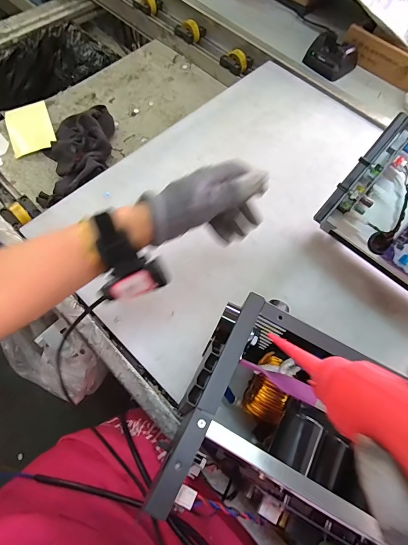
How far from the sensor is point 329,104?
0.64 metres

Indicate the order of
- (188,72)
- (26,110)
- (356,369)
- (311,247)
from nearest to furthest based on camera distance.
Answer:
(356,369), (311,247), (26,110), (188,72)

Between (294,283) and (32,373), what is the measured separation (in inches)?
17.11

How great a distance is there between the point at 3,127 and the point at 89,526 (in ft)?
2.33

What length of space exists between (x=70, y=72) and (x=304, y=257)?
32.54 inches

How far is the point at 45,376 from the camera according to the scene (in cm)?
53.8

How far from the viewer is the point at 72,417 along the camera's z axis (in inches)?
40.17

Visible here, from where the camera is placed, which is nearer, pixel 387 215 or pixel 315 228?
pixel 387 215

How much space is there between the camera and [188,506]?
0.25 metres

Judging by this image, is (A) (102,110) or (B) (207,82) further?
(B) (207,82)

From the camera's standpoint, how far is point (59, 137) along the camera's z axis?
64.7 centimetres

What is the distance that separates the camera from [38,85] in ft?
2.91

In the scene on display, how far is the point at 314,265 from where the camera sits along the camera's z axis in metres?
0.49

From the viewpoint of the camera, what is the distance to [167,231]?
315mm

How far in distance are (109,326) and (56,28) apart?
0.87 meters

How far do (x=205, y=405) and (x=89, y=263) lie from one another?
0.16 metres

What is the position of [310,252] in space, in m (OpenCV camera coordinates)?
(0.158, -0.031, 0.497)

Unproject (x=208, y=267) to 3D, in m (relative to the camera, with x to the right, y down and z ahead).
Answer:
(0.007, -0.008, 0.475)

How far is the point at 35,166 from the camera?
63.3 centimetres

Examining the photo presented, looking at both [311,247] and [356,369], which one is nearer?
[356,369]

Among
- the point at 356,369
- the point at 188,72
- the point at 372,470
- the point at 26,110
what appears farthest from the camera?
the point at 188,72

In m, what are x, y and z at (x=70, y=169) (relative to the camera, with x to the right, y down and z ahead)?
(-0.244, -0.190, 0.597)

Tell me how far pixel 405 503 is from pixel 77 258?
27.5 centimetres
